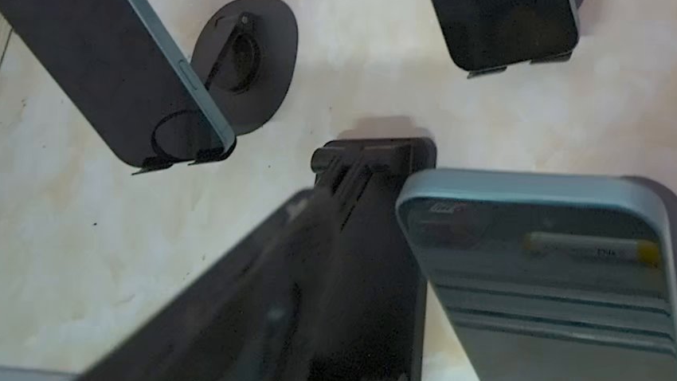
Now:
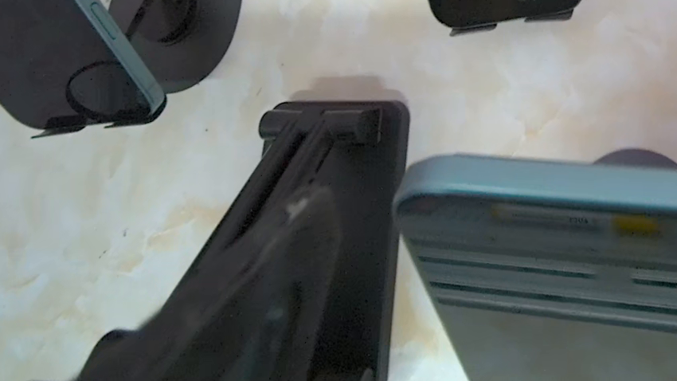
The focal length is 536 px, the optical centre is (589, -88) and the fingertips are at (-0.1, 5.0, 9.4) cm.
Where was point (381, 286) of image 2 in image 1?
[413, 305]
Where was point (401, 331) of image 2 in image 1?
[431, 344]
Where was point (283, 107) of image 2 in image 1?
[330, 144]
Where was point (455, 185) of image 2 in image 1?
[429, 193]
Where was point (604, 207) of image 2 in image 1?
[542, 206]
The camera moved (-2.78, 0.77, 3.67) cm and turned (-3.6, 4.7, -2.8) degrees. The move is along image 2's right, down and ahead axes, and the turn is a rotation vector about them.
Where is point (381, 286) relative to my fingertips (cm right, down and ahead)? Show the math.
Match in image 1: (413, 305)
Lens distortion: small, but non-square pixels can throw off triangulation
Depth: about 23.3 cm
Right of the camera: about -9.0 cm
Down from the camera: about 15.2 cm
Offset = (right, down, depth) - fingertips = (-9.0, 15.2, 23.3) - (-0.1, 5.0, 9.4) = (-8.9, 10.2, 13.9) cm
Between the fingers? no
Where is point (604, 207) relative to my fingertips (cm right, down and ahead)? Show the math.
Match in image 1: (542, 206)
Lens distortion: small
Corrected for the turn = (542, 206) rotated by (3.6, -4.7, 2.8) degrees = (486, 163)
Shift in x = 486 - 604 = -118 px
Pixels from centre = 486 - 589 = -103 px
Depth = (focal length * move right - pixels from centre * move ahead) / shift = (536 * (-2.78) - (-103) * 3.67) / (-118) = (-1490.08 - (-378.01)) / (-118) = -1112.07 / (-118) = 9.4 cm
Right of the camera: about 0.3 cm
Down from the camera: about 4.8 cm
Offset = (right, down, depth) - fingertips = (0.3, 4.8, 9.4) - (-0.1, 5.0, 9.4) = (0.4, -0.2, 0.0) cm
Between the fingers? yes
